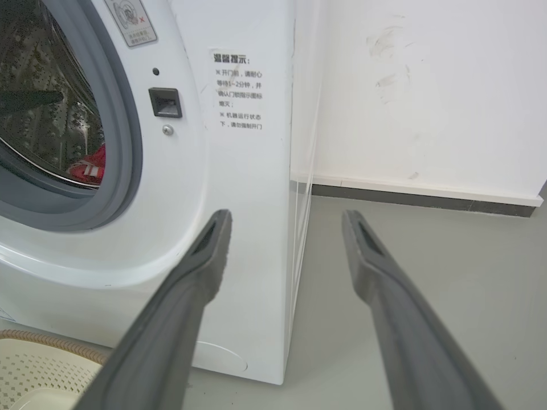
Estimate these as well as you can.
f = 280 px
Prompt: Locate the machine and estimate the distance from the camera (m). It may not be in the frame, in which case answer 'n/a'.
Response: 239,171, 0.215 m

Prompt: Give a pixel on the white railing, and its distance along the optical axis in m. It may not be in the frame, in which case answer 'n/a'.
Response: n/a

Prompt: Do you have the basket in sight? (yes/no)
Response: Yes

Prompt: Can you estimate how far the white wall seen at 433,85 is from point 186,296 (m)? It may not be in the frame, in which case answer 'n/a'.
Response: 0.803 m

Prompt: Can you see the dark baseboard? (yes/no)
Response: Yes

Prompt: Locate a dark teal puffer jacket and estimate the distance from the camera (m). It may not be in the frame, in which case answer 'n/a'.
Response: n/a

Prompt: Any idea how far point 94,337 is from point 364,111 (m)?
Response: 0.792 m

